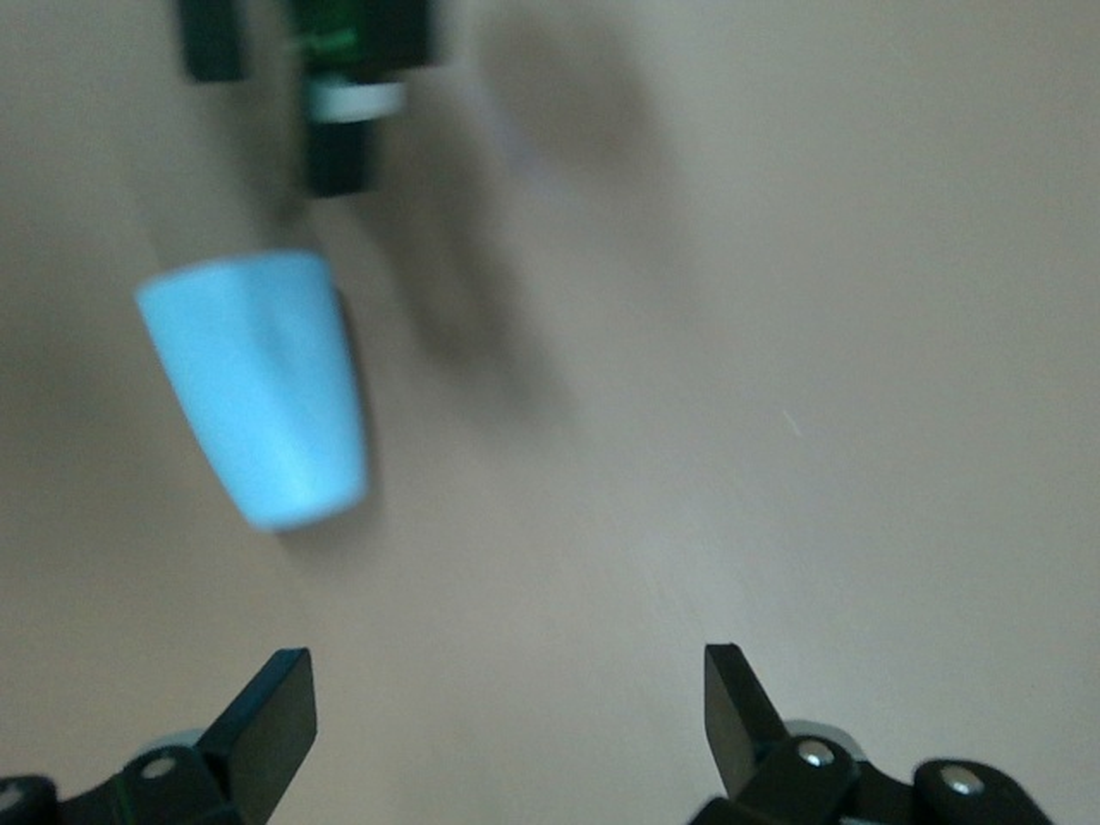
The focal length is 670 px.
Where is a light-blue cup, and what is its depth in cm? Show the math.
Location: (246, 330)
Edges: (224, 259), (311, 522)
Size in pixels = √((311 - 224)² + (522 - 259)²) = 277 px
Real size ≈ 10.7 cm
Depth = focal length × real size / size in pixels = 670 × 10.7 / 277 = 25.9 cm
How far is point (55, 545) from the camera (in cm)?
32.9
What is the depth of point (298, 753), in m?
0.140
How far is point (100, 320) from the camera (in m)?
0.326
